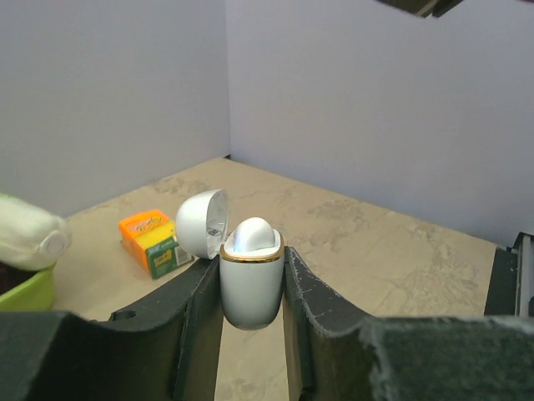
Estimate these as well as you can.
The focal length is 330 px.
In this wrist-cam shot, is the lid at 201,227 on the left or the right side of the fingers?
Left.

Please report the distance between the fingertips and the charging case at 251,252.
1.7 inches.

